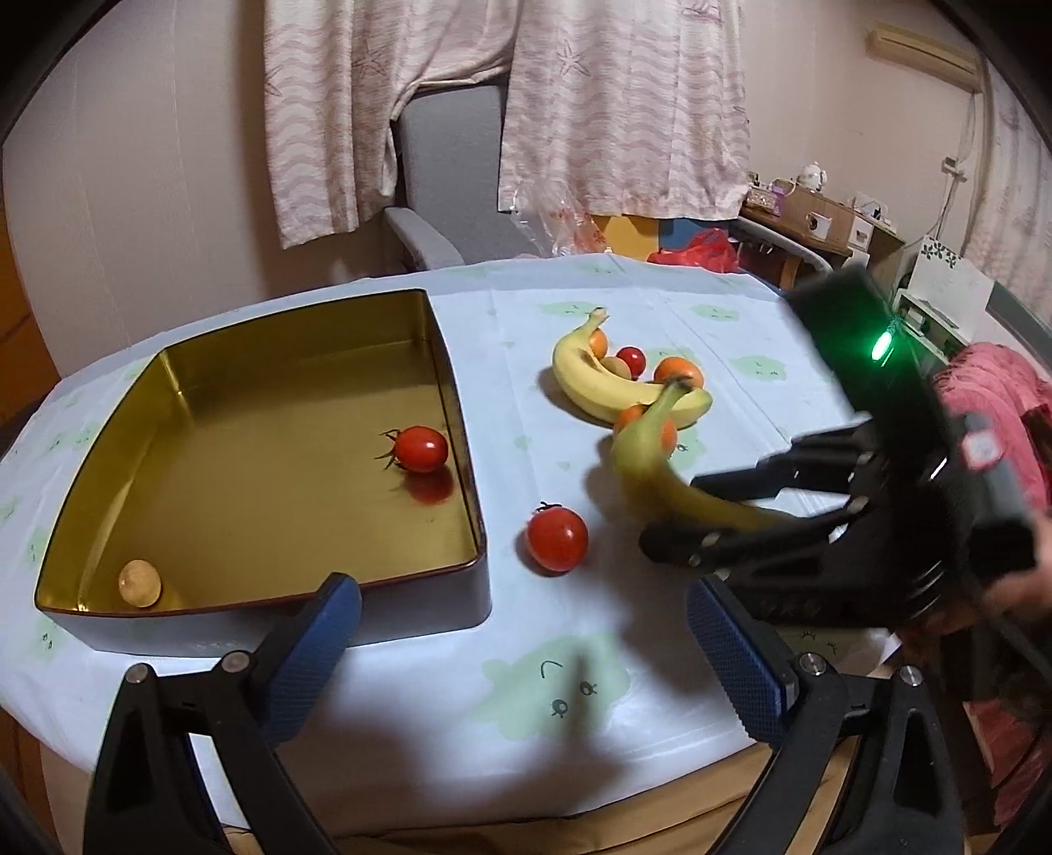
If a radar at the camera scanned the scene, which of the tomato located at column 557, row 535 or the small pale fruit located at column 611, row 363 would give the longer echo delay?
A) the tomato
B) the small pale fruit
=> B
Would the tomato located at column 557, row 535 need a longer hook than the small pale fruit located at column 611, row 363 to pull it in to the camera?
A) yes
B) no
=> B
